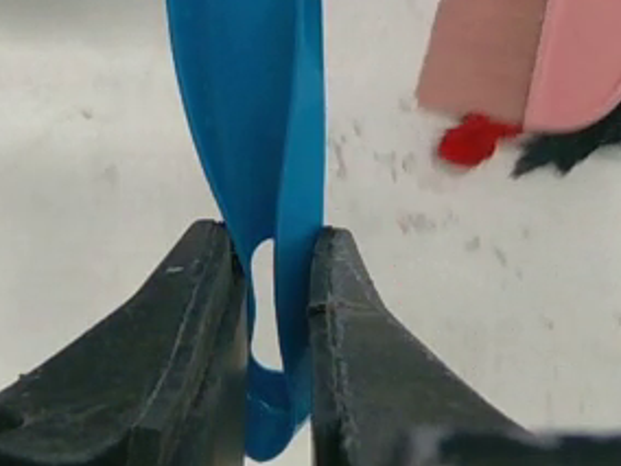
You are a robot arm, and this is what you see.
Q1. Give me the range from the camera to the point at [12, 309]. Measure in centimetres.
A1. 43.3 cm

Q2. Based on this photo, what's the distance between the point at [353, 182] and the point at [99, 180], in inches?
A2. 5.1 in

